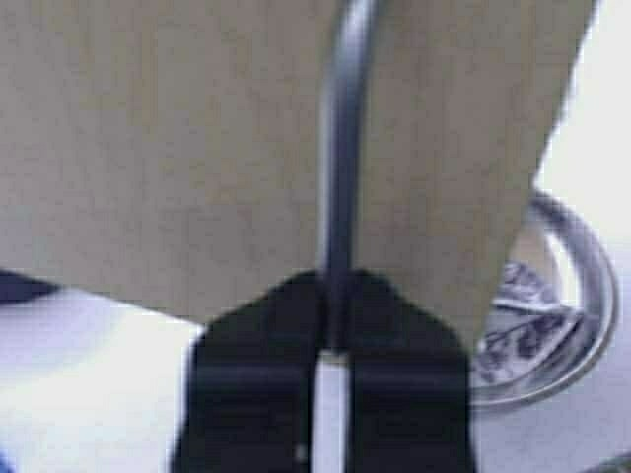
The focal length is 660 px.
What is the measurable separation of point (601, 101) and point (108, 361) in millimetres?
643

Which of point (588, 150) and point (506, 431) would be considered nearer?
point (506, 431)

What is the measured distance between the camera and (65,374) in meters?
0.57

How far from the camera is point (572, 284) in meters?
0.59

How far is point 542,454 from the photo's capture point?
50.5 centimetres

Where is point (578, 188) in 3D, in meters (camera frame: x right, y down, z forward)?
(0.280, -0.072, 0.707)

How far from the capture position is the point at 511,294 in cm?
58.7

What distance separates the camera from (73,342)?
59.1cm

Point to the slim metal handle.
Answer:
[340, 149]

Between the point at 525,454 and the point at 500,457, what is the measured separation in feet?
0.07

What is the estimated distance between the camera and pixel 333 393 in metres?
0.55

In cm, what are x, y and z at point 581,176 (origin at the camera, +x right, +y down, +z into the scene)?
(28.8, -8.7, 71.9)

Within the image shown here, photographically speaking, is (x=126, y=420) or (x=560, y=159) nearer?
(x=126, y=420)

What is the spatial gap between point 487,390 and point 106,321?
342 millimetres

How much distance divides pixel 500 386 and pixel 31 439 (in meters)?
0.38

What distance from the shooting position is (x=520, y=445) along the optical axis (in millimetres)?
510

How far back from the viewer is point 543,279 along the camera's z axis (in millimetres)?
596
